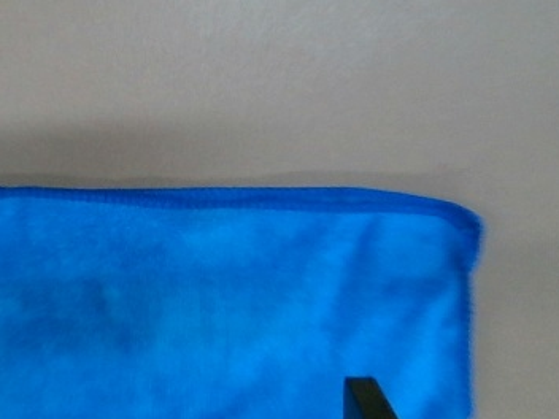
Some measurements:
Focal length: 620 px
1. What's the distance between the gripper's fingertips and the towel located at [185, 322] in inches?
5.4
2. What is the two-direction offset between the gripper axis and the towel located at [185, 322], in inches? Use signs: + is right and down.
(0.1, 1.2)
